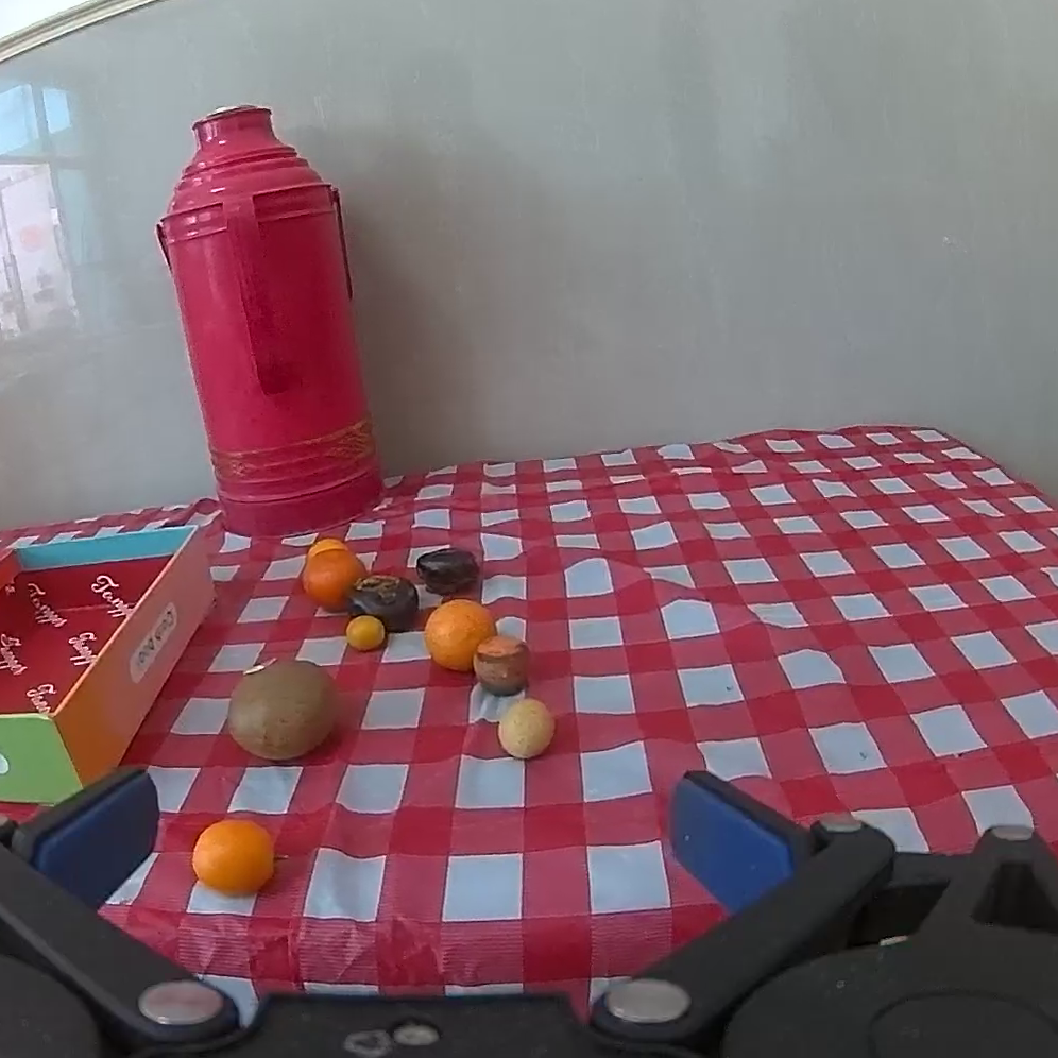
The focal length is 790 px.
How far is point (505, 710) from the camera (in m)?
0.394
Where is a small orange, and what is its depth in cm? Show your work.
Pixel: (457, 628)
Endpoints: (437, 663), (475, 601)
Size in pixels = √((475 - 437)² + (663 - 601)²) = 73 px
Real size ≈ 3.9 cm
Depth = focal length × real size / size in pixels = 790 × 3.9 / 73 = 42.2 cm
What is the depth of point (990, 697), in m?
0.318
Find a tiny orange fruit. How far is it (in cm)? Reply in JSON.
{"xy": [333, 570], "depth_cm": 50.7}
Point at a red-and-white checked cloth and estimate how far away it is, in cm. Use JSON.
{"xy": [864, 623], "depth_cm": 40.4}
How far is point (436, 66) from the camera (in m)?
0.607
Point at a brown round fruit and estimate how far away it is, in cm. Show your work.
Pixel: (279, 704)
Endpoints: (228, 710), (337, 710)
Size in pixels = 337 - 228 = 109 px
Real size ≈ 5.3 cm
Depth = focal length × real size / size in pixels = 790 × 5.3 / 109 = 38.4 cm
